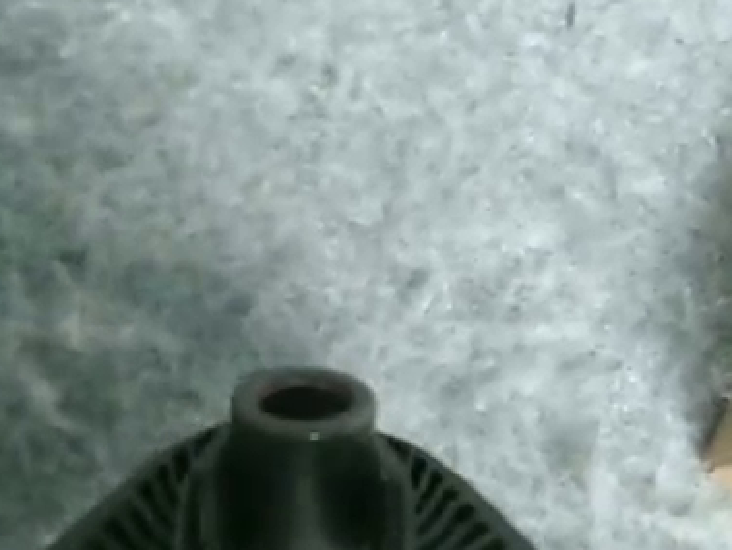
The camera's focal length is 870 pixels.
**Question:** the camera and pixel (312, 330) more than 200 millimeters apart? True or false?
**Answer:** False

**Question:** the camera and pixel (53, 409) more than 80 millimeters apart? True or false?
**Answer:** True

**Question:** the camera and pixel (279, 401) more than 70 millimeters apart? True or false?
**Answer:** True

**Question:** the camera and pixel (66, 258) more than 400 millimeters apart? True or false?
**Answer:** False

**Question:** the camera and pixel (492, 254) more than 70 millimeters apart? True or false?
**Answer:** True

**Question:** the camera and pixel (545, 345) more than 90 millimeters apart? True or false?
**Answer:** True

